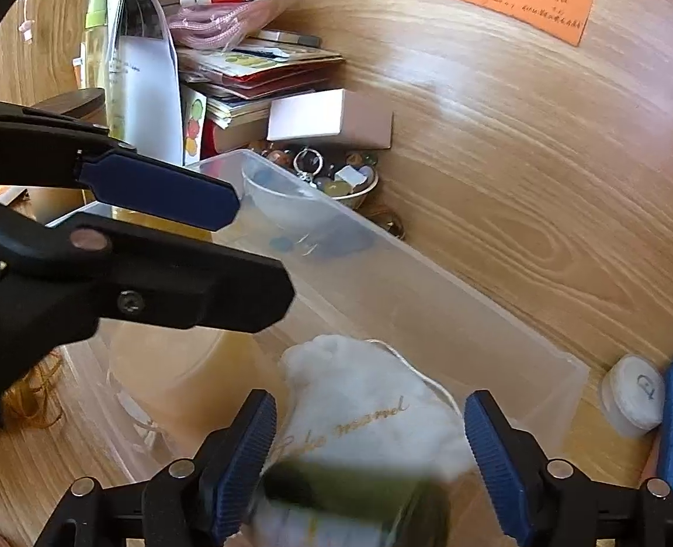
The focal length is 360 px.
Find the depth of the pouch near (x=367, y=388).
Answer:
14.7 cm
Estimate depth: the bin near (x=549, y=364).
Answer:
14.3 cm
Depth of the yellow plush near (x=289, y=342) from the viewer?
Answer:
Not found
